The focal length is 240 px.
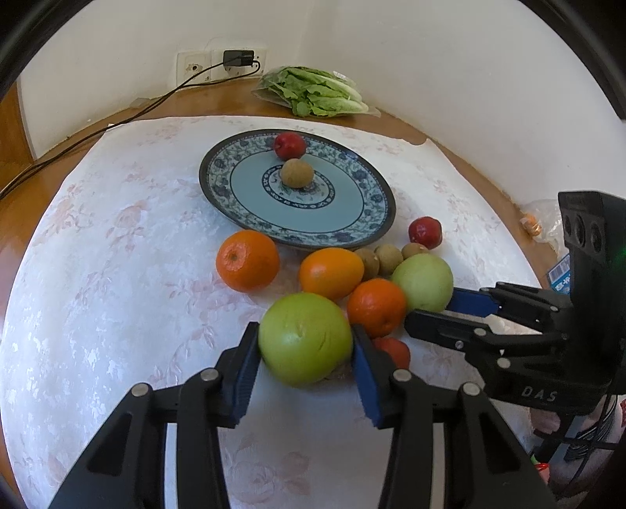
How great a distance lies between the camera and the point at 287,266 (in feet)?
0.524

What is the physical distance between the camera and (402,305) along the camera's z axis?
129 mm

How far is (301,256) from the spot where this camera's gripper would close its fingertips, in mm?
56

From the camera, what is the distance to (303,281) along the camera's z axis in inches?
5.33

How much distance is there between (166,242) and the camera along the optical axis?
146 millimetres

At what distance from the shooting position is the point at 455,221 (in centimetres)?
25.7

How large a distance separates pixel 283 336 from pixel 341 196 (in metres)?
0.158

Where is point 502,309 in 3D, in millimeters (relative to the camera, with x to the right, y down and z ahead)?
(148, 31, 130)

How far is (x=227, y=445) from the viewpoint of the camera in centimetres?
8.9

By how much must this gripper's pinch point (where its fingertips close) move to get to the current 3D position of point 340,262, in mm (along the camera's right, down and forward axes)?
(21, -38, 4)

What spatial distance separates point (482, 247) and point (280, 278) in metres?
0.260

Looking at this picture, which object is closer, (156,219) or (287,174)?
(156,219)

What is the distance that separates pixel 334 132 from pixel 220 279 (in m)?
0.295

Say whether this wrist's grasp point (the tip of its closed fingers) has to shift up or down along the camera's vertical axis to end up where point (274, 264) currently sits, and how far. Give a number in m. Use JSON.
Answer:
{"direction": "up", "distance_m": 0.037}

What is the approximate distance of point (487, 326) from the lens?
101 mm

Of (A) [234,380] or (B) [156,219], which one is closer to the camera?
(A) [234,380]

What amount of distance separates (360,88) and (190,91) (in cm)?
45.7

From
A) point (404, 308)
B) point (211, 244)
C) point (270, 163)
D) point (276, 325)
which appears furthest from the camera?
point (270, 163)

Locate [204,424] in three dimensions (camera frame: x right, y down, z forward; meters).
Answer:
(-0.028, 0.044, 0.053)

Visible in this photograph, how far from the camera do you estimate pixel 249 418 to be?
0.100 meters

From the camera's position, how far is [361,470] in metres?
0.093

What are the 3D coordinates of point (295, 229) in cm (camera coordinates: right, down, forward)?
(-0.6, -2.8, 17.3)

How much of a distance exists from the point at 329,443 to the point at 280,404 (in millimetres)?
34

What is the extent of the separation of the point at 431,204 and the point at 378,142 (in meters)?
0.153

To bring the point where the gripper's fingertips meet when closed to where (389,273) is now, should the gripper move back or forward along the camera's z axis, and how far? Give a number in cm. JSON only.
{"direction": "forward", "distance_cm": 3.7}

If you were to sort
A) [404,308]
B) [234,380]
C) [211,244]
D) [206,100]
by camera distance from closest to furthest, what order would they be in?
1. [234,380]
2. [404,308]
3. [211,244]
4. [206,100]

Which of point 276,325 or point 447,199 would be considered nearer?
point 276,325
